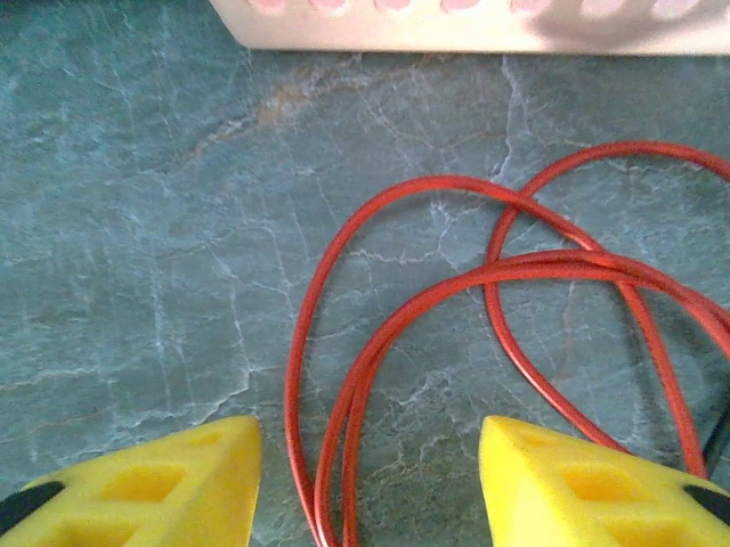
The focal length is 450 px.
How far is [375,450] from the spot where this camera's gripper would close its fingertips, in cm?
1.8

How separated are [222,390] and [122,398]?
2.7 centimetres

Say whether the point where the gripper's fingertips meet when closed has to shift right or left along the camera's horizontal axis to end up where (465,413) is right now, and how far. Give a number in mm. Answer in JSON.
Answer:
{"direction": "right", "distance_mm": 23}

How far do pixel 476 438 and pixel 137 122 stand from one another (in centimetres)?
12.4

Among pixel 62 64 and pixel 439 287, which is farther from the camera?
pixel 62 64

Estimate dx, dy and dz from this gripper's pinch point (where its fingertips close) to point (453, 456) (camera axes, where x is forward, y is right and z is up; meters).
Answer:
(0.014, 0.020, -0.010)

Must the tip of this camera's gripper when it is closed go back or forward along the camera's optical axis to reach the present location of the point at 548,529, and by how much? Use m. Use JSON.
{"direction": "back", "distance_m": 0.033}

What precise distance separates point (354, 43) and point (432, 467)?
0.354 feet

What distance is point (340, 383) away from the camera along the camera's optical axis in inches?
4.37

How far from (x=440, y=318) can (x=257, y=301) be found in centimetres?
4.7

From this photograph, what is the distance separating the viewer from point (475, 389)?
0.356 ft

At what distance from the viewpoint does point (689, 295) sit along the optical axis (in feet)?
0.33

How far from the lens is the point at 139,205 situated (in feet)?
0.40

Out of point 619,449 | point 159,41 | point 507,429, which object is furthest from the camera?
point 159,41

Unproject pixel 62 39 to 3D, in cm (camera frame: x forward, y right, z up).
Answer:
(12.9, -9.0, 6.8)

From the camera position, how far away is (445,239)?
11.4cm

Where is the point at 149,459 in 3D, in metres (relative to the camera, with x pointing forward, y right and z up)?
(0.071, -0.035, -0.031)

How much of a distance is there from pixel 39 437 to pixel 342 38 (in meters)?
0.13

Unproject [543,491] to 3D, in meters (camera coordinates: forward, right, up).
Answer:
(0.062, 0.025, -0.031)

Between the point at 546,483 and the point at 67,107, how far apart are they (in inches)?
5.91

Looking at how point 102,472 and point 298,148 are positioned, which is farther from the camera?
point 298,148

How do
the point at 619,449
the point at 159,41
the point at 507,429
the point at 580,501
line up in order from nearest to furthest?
the point at 580,501 → the point at 507,429 → the point at 619,449 → the point at 159,41

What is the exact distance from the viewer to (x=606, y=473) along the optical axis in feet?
0.23

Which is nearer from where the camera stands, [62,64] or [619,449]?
[619,449]

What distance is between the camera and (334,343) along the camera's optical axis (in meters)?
0.11

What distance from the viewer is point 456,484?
10.6cm

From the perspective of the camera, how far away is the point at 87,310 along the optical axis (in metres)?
0.12
